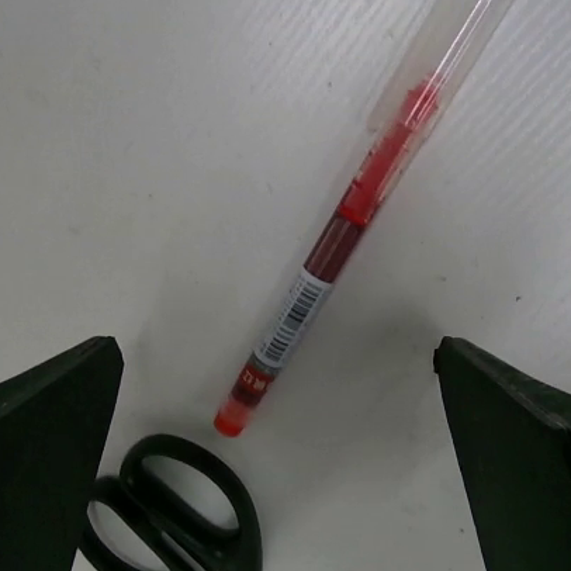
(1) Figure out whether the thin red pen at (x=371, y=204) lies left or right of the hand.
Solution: right
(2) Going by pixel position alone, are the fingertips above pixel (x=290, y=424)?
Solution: yes
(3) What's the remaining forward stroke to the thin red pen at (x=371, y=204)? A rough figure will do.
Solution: 2 centimetres
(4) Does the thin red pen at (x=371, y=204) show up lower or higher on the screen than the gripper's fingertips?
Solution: higher
